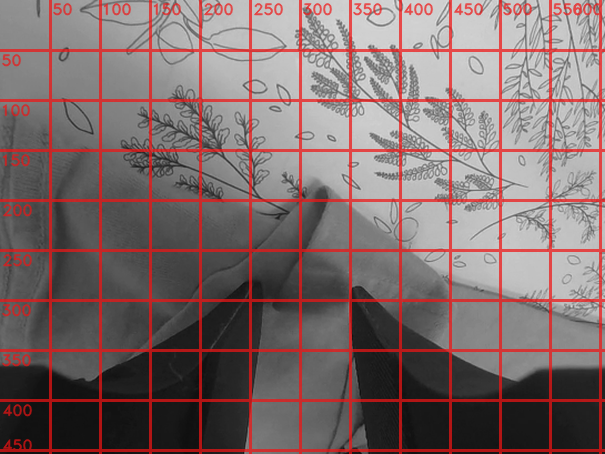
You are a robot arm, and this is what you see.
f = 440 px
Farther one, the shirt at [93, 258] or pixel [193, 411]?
Looks like the shirt at [93, 258].

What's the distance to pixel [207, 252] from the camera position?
I'd estimate 5.2in.

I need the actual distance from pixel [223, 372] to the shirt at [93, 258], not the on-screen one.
Approximately 2.3in.

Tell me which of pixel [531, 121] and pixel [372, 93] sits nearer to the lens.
Pretty sure it's pixel [372, 93].

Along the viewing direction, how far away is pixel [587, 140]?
7.0in from the camera.

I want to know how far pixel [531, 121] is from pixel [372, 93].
Approximately 2.7in.

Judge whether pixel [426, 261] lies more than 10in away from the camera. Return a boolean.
False

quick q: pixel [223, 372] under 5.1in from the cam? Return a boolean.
True

